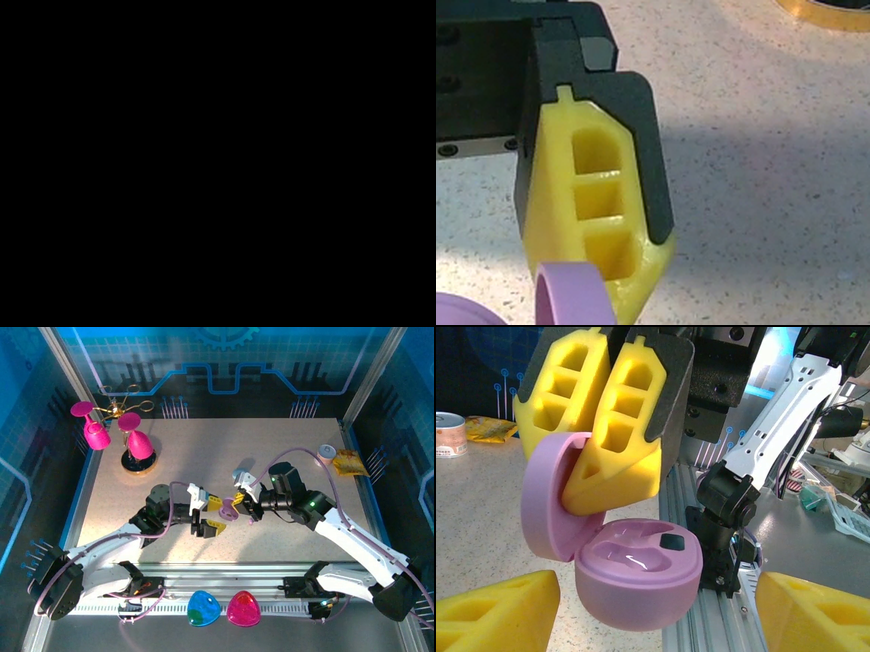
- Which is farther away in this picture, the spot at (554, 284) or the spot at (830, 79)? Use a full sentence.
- Looking at the spot at (554, 284) and the spot at (830, 79), the one further back is the spot at (830, 79).
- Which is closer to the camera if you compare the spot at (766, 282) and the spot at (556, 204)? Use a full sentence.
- Of the spot at (766, 282) and the spot at (556, 204), the shallower in depth is the spot at (556, 204).
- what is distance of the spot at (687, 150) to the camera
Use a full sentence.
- In camera coordinates, the spot at (687, 150) has a depth of 452 millimetres.
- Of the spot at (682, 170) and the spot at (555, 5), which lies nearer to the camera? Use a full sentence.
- The spot at (682, 170) and the spot at (555, 5) differ in depth, and the closer of them is the spot at (555, 5).
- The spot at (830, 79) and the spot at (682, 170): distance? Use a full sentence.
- Measured in 3D, the distance from the spot at (830, 79) to the spot at (682, 170) is 155 millimetres.
